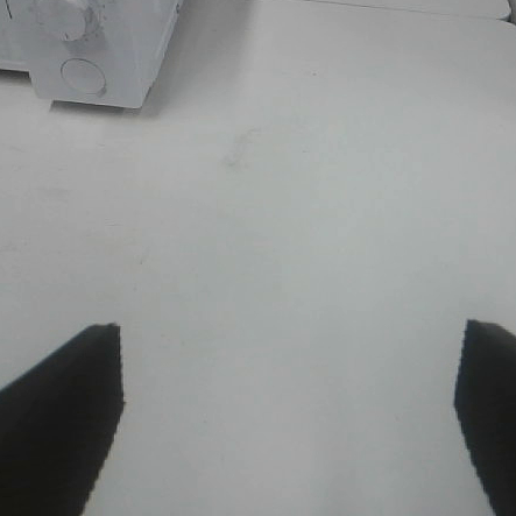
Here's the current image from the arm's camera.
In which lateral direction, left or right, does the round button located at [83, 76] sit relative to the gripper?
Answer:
left
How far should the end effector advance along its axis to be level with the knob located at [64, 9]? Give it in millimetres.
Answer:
about 342 mm
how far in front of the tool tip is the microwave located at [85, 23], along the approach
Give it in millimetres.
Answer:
about 347 mm
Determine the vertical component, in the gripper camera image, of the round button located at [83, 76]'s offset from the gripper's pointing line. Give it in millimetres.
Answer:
up by 8 mm
